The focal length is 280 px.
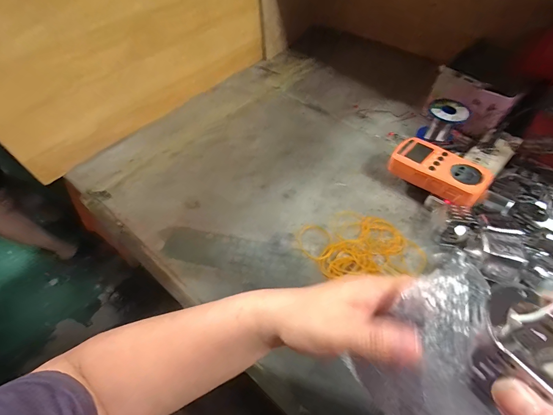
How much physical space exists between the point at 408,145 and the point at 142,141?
469 millimetres

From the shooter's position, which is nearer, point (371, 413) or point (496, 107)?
point (371, 413)

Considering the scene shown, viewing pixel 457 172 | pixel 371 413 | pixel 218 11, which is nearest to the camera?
pixel 371 413

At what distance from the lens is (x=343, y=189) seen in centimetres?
46.4

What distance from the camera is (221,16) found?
0.566 meters

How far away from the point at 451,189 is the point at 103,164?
56.0 cm

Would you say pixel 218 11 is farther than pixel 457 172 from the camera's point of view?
Yes

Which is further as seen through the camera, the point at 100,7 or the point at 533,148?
the point at 533,148

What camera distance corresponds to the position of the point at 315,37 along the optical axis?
0.827 m

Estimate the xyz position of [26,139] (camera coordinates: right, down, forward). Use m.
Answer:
(-0.378, -0.103, 0.428)

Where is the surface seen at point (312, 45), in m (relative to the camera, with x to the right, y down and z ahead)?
(0.107, -0.475, 0.830)

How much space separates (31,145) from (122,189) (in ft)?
0.486

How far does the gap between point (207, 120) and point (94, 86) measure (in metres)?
0.187

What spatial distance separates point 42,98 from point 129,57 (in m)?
0.153

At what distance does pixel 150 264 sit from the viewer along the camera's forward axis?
0.388m

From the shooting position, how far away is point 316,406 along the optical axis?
30.5cm

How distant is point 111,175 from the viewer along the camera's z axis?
48.5 cm

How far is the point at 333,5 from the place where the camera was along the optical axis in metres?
0.796

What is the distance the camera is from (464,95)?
0.503 m

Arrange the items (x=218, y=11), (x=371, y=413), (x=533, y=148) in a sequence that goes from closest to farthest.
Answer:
(x=371, y=413) < (x=533, y=148) < (x=218, y=11)

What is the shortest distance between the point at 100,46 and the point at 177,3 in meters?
0.154

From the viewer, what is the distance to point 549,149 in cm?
43.0

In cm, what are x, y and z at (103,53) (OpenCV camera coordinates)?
(-27.2, -24.1, 44.3)
